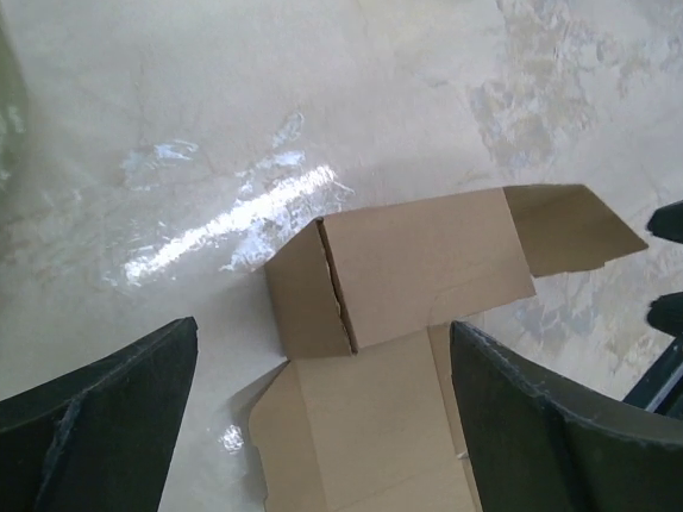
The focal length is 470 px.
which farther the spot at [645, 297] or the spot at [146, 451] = the spot at [645, 297]
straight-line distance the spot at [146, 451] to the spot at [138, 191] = 190 mm
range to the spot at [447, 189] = 351 mm
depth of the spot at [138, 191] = 266 mm
